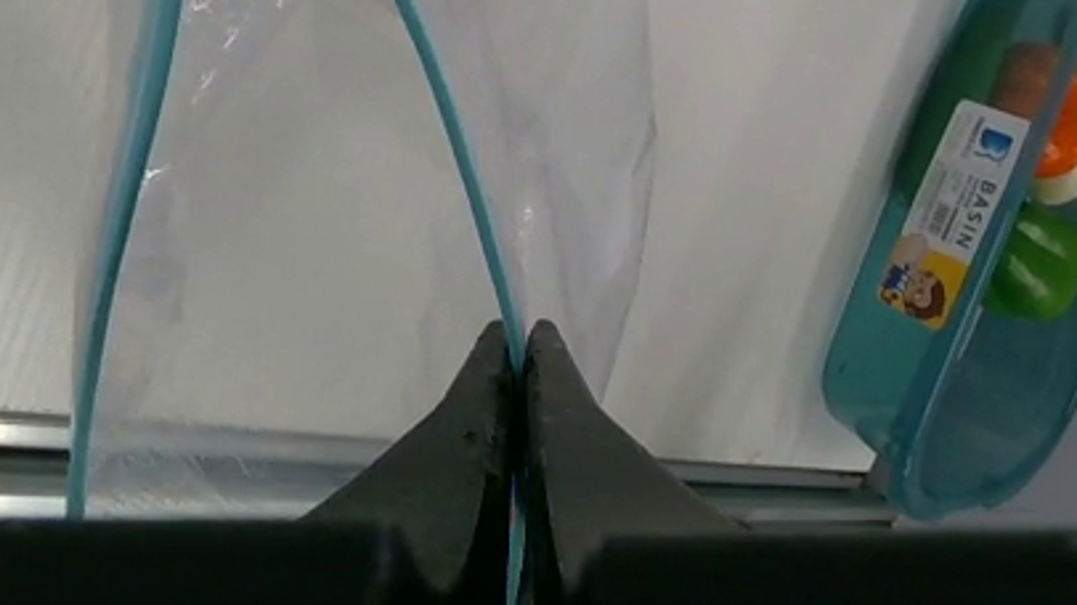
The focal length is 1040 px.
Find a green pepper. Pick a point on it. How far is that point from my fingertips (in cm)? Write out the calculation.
Where the fingertips would meet: at (516, 344), depth ≈ 14.9 cm
Green pepper: at (1041, 271), depth ≈ 66.1 cm
Forward = object depth − fingertip depth = 66.1 − 14.9 = 51.2 cm
Right of the fingertips ≈ 33.0 cm
Down from the fingertips ≈ 1.5 cm
Straight-line distance = √(forward² + right² + down²) = √(51.2² + 33.0² + 1.5²) = 60.9 cm
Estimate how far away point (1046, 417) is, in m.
0.713
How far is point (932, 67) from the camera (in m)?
0.606
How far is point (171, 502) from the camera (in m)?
0.380
